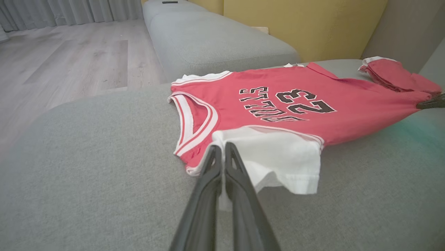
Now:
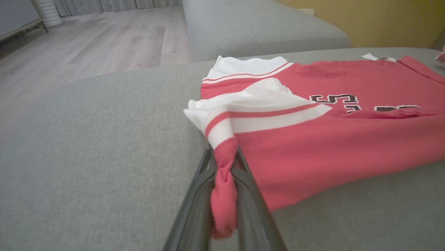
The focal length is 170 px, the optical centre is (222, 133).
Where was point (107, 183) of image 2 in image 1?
[126, 190]
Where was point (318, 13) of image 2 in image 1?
[271, 31]
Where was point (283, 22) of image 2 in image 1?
[243, 42]
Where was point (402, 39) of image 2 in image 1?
[338, 52]
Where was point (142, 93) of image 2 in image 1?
[134, 114]
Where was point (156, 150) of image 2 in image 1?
[161, 160]
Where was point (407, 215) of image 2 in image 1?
[338, 182]
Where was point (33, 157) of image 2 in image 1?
[45, 179]
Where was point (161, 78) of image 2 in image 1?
[147, 100]
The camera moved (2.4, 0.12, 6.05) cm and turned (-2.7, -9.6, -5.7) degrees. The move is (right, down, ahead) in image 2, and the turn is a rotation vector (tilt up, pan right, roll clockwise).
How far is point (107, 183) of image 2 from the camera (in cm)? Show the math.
Match in image 1: (126, 190)
Lens distortion: small
With the camera's turn undone = (126, 190) rotated by (2.7, 9.6, 5.7) degrees = (157, 170)
Shift in x = 157 - 107 = 50 px
Pixels from centre = 157 - 222 = -65 px
Depth = (focal length * move right - pixels from centre * move ahead) / shift = (170 * 2.4 - (-65) * 6.05) / 50 = (408 - (-393.25)) / 50 = 801.25 / 50 = 16.0 cm
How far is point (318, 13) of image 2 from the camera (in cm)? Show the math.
Match in image 1: (271, 31)
Lens distortion: small
With the camera's turn undone = (271, 31) rotated by (2.7, 9.6, 5.7) degrees = (318, 19)
Shift in y = 19 - 13 = 6 px, too small to triangulate
Depth ~ 81.2 cm
